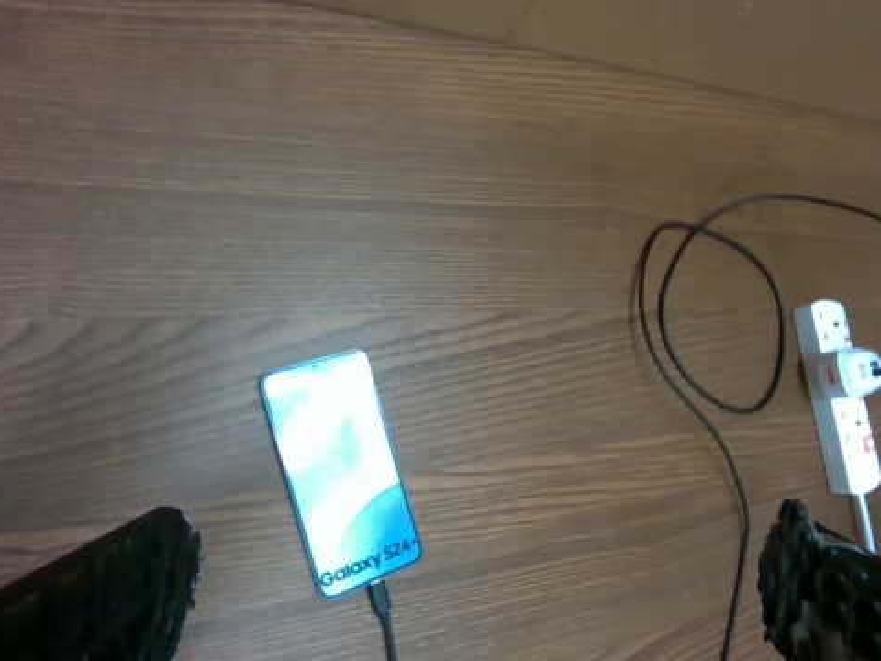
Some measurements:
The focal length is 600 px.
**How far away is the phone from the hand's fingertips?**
about 13.4 in

